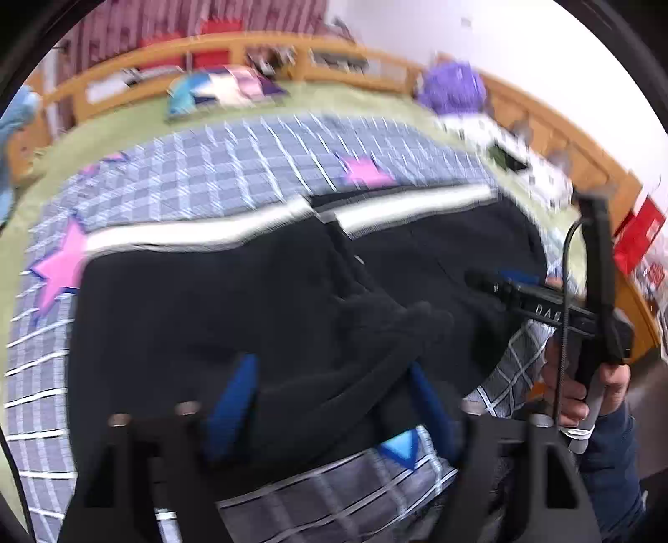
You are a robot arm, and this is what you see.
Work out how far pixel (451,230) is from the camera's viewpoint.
Pixel (451,230) sits about 32 centimetres away.
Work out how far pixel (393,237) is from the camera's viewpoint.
Pixel (393,237) sits about 29 centimetres away.
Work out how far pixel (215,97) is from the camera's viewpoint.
Pixel (215,97) sits about 52 centimetres away.
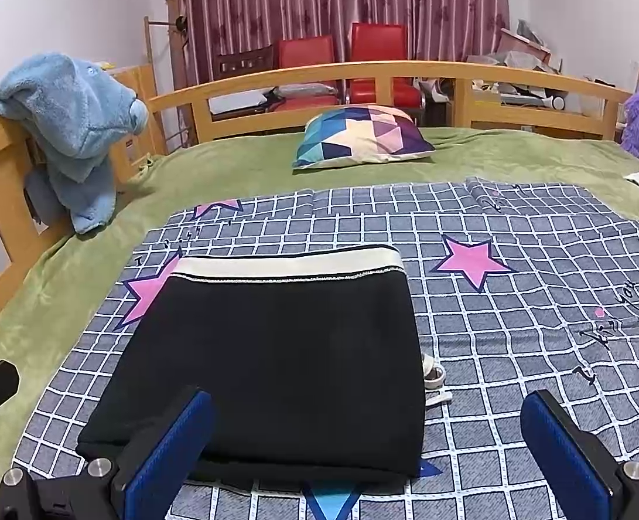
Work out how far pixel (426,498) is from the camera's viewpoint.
Pixel (426,498) sits about 24 centimetres away.
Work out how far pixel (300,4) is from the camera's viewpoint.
Pixel (300,4) sits about 205 centimetres away.
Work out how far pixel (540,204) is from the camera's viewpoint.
Pixel (540,204) sits about 64 centimetres away.
